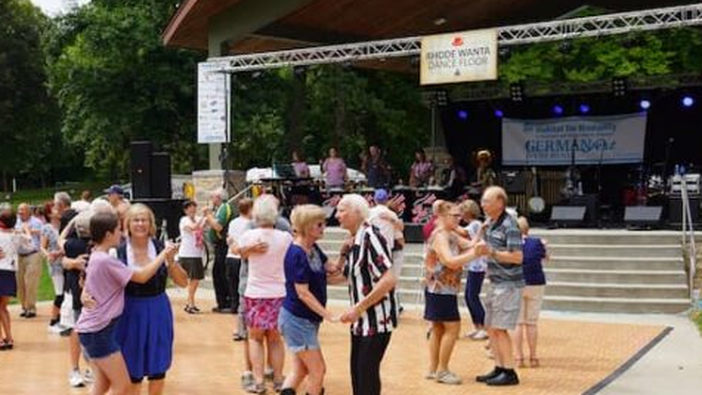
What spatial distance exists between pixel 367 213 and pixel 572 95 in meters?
16.2

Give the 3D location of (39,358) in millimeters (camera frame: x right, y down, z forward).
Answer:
(-3458, 1783, 9447)

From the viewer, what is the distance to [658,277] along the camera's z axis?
13.2 m

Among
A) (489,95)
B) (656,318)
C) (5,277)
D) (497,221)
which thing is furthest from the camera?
(489,95)

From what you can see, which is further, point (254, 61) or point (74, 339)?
point (254, 61)

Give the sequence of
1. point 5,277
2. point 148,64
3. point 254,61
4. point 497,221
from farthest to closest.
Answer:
point 148,64 > point 254,61 > point 5,277 > point 497,221

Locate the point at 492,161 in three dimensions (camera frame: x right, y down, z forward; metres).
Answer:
(3.54, -0.88, 22.18)

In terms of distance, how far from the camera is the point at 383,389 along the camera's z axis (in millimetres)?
7741

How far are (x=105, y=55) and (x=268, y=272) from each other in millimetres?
20481

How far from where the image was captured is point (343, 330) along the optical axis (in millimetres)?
11471

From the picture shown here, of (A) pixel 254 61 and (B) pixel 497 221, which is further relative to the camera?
(A) pixel 254 61

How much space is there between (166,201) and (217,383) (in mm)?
10912

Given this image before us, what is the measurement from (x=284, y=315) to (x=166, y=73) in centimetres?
2175

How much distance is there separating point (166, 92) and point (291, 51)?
9.65 metres

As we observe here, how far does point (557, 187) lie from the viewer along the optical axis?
71.2 ft

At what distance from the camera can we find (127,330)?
5733 mm

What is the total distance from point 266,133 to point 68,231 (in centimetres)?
2103

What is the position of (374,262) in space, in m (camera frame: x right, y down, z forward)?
(0.15, 0.44, 5.85)

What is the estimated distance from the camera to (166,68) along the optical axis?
87.6 feet

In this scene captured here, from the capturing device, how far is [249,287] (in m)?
7.23

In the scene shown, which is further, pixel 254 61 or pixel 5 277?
pixel 254 61

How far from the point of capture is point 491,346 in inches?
327

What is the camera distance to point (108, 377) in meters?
5.56
